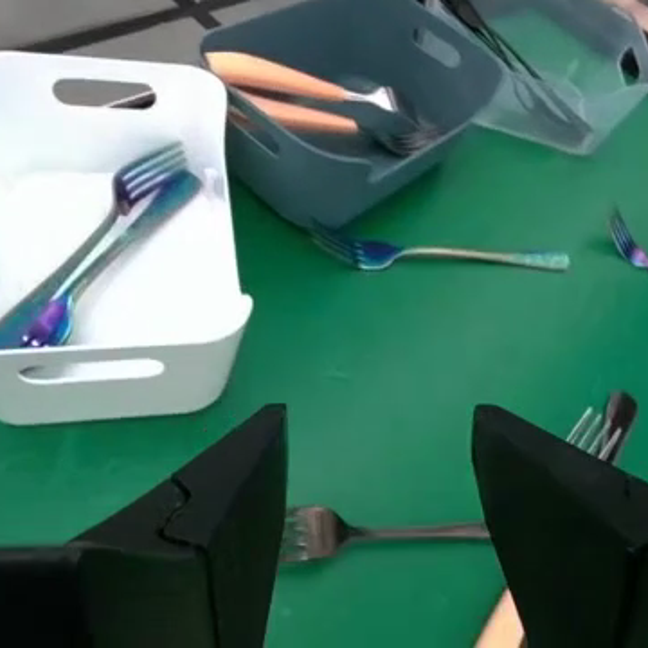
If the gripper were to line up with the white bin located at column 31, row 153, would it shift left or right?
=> left
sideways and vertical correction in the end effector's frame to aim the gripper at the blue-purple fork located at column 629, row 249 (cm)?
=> 23.0 centimetres to the right and 4.3 centimetres down
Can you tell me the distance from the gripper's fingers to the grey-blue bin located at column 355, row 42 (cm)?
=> about 44.0 centimetres
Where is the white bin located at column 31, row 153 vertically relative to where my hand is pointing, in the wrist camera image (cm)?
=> 3.6 centimetres up
